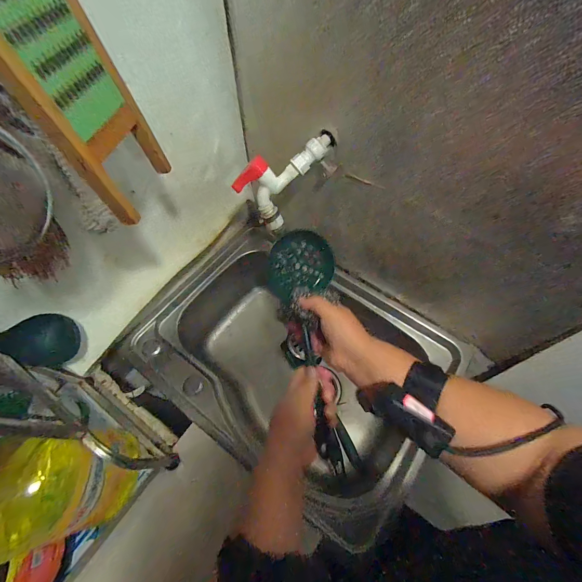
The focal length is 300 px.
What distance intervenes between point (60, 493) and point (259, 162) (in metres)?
0.50

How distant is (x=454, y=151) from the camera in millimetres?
332

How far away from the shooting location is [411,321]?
59.8 cm

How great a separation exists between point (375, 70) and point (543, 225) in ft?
0.83

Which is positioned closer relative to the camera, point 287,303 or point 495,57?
point 495,57

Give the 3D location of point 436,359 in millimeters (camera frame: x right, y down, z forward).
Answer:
(283, 134, 587)

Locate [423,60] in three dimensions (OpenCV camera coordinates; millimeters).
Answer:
(127, -221, 289)

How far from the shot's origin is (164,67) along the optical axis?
40.6cm

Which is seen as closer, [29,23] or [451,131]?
[29,23]

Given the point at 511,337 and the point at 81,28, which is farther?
the point at 511,337

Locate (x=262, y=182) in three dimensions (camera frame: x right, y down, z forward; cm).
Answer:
(-4.1, -15.7, 43.7)

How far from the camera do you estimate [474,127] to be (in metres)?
0.30

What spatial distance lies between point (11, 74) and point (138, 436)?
1.465 ft

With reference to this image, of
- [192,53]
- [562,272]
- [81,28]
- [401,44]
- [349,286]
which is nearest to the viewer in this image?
[81,28]

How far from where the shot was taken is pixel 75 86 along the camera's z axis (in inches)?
9.14

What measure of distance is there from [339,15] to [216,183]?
12.67 inches

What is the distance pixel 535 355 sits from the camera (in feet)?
1.56

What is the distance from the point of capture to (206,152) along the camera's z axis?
0.51 m

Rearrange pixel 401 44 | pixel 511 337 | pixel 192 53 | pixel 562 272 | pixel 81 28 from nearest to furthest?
pixel 81 28 < pixel 401 44 < pixel 562 272 < pixel 192 53 < pixel 511 337

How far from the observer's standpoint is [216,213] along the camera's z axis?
23.31 inches

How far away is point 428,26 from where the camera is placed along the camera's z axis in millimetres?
270

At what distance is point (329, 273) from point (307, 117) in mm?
222

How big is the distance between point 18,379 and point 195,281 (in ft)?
1.08
